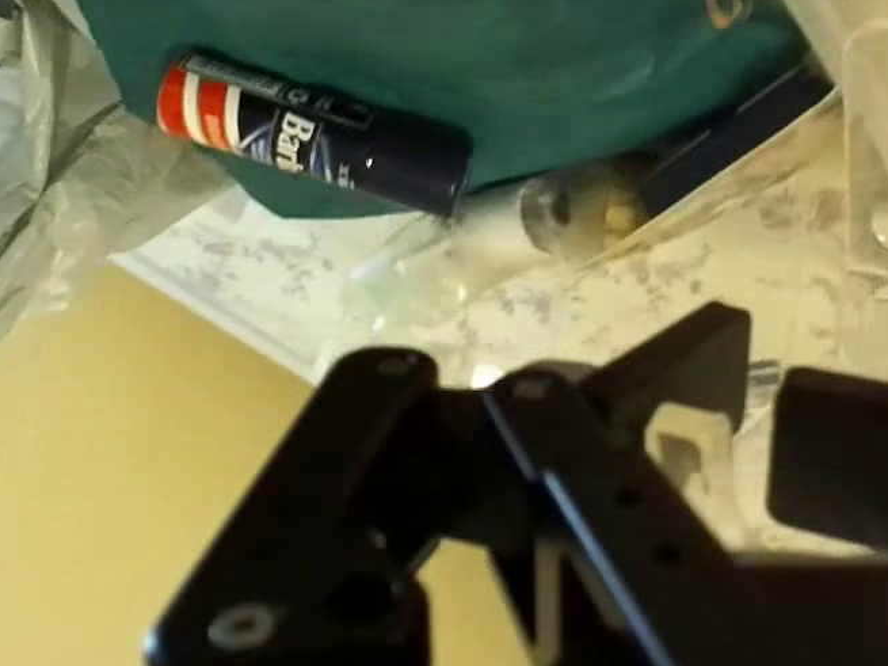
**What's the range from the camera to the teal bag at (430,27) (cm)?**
That's 35.2cm.

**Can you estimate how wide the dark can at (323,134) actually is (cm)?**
About 3.6cm across.

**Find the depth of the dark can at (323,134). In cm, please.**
Roughly 39.6cm from the viewpoint.

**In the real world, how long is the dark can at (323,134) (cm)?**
around 12.6cm

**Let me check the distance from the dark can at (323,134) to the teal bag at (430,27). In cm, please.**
About 7.3cm.

